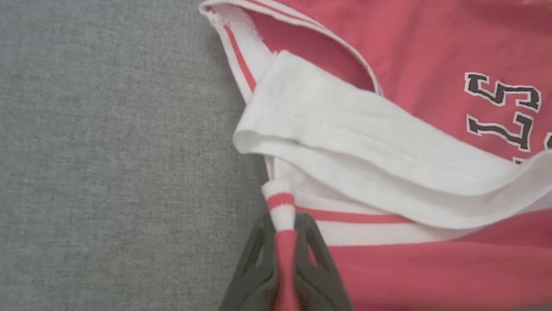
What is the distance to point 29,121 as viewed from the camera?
12.5cm

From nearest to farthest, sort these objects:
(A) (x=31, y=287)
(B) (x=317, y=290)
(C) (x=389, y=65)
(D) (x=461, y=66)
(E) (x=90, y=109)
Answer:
1. (B) (x=317, y=290)
2. (A) (x=31, y=287)
3. (E) (x=90, y=109)
4. (C) (x=389, y=65)
5. (D) (x=461, y=66)

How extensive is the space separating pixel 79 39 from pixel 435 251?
0.549 feet

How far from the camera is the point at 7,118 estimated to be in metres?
0.123

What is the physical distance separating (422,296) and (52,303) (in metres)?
0.131

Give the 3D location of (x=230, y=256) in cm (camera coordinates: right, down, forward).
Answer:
(-1.8, 4.0, 13.1)

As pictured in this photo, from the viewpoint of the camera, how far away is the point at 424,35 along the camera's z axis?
0.701 ft

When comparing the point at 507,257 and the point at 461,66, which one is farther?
the point at 461,66

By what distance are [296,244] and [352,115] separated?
69 mm

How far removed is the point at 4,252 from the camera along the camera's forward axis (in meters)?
0.107

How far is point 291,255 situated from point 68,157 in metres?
0.092

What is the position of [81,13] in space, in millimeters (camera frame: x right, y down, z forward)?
(-82, -60, 149)

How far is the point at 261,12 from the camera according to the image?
167 mm

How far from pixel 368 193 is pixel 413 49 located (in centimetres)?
12.0

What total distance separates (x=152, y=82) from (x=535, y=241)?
19.8cm

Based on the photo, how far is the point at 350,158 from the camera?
0.423 ft

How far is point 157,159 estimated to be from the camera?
0.134 meters

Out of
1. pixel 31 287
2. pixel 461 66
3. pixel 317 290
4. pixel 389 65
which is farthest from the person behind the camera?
pixel 461 66

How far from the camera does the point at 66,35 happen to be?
14.2 cm

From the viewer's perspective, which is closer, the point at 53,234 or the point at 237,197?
the point at 53,234

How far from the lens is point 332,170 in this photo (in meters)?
0.124

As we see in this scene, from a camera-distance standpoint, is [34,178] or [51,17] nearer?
[34,178]

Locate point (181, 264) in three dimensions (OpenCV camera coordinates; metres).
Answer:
(-0.036, 0.041, 0.124)
